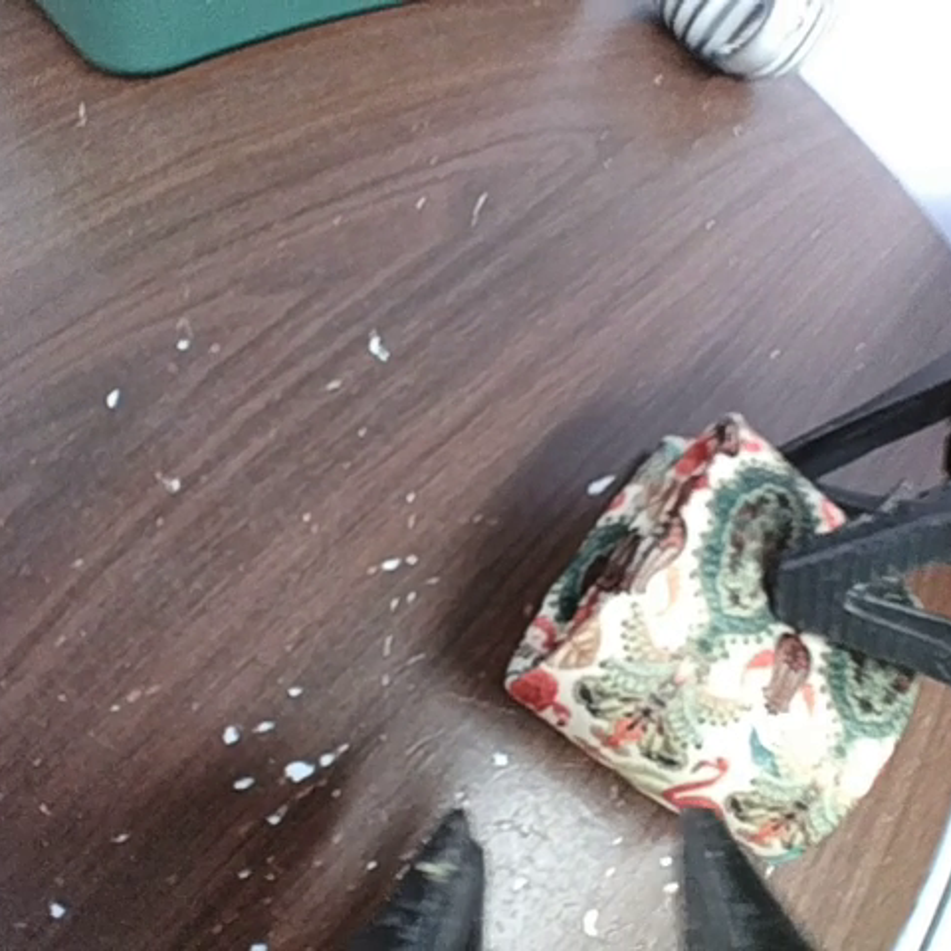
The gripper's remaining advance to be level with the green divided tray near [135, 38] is four inches.
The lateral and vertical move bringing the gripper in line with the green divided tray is five inches to the left and six inches up.
